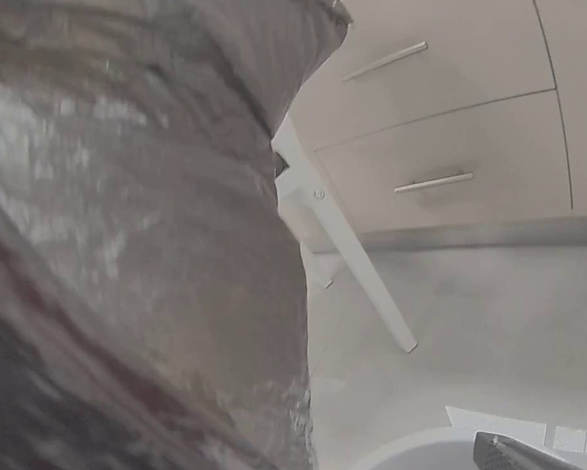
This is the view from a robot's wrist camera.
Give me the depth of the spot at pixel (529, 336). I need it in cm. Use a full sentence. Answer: The depth of the spot at pixel (529, 336) is 44.9 cm.
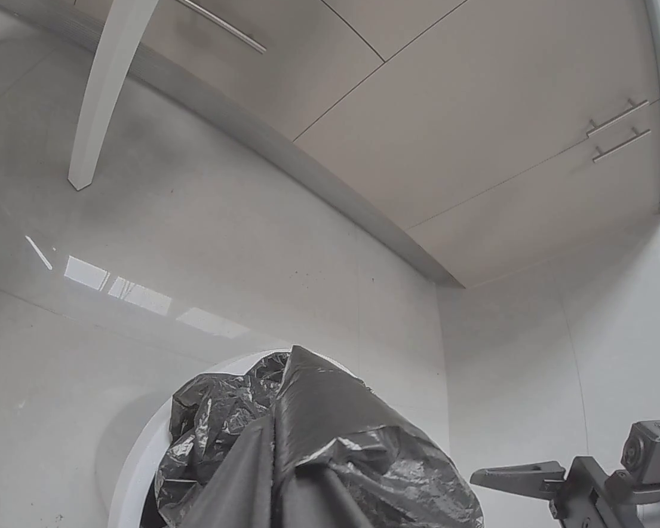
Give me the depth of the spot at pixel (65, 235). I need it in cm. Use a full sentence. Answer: The depth of the spot at pixel (65, 235) is 30.4 cm.
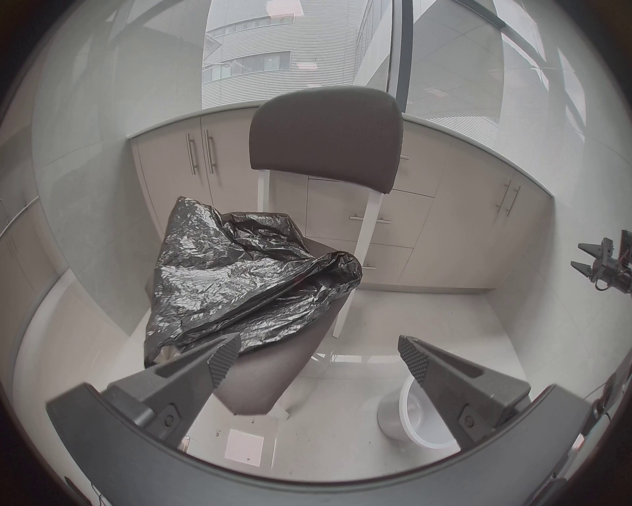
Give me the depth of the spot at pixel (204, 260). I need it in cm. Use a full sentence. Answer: The depth of the spot at pixel (204, 260) is 30.2 cm.
